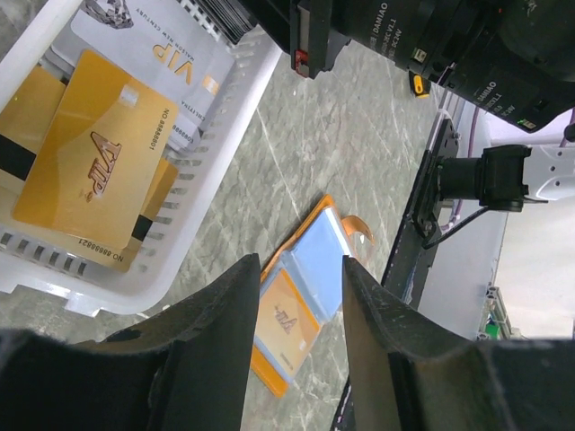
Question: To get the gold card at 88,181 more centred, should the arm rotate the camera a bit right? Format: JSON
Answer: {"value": "no"}

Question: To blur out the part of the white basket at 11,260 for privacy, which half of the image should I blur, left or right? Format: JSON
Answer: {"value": "left"}

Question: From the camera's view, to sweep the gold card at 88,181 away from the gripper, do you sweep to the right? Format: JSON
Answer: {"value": "no"}

